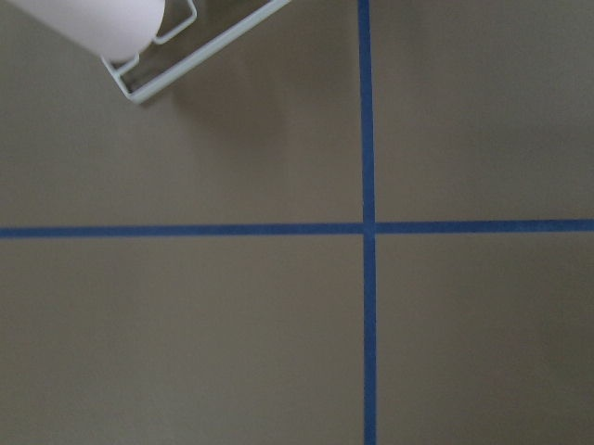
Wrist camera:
From where the picture was taken, the surface at [408, 198] is about 35.8 cm away.
The estimated depth of the surface at [331, 67] from the camera is 37.2 cm.
The depth of the surface at [538, 137] is 34.9 cm.
